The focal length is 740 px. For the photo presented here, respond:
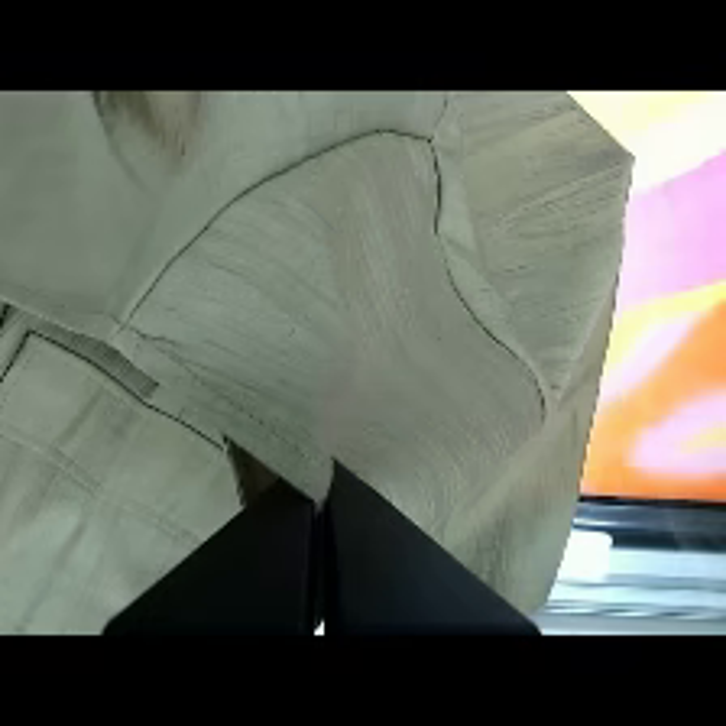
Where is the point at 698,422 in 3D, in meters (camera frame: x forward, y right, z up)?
(0.338, 0.174, -0.009)

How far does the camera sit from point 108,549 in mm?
375

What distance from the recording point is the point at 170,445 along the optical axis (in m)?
0.355

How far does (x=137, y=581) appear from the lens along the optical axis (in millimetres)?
379

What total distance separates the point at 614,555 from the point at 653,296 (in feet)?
0.419

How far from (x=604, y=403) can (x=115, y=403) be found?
0.226 m

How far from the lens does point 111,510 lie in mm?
368

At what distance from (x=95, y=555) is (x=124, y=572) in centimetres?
1.7

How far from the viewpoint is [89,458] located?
0.361 m

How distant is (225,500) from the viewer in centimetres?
36.0

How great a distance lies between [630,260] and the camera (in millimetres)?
315

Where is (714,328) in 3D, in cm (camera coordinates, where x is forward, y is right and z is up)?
(32.3, 17.3, 3.2)

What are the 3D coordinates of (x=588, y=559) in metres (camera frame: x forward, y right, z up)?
(0.364, 0.134, -0.077)

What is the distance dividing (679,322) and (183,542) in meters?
0.251

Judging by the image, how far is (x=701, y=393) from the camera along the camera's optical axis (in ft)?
1.093

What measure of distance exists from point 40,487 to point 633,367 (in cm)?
28.7

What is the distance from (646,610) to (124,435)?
27.1 cm

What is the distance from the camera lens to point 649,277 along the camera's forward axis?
1.042 ft
